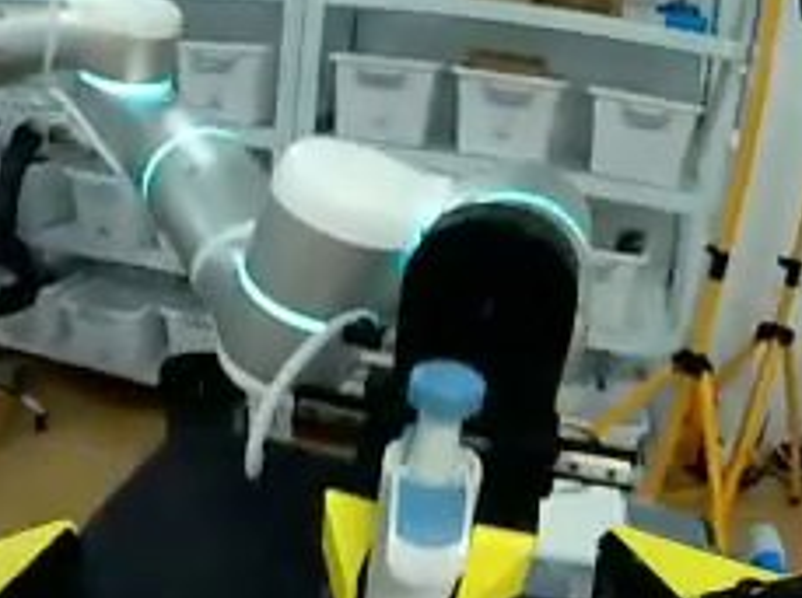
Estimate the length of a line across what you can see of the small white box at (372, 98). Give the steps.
Actual span: about 24.9 cm
Edge pixels: (336, 94), (430, 105)
Apparent span = sqrt((430 - 336)^2 + (105 - 94)^2) = 95 px
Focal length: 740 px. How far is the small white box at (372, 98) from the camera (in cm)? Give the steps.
Depth = focal length * actual span / apparent span = 740 * 24.9 / 95 = 194.0 cm
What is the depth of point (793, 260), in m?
1.770
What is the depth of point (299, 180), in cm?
43.7
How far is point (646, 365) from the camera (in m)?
2.207
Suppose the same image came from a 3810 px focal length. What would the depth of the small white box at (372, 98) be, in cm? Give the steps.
Depth = focal length * actual span / apparent span = 3810 * 24.9 / 95 = 998.6 cm
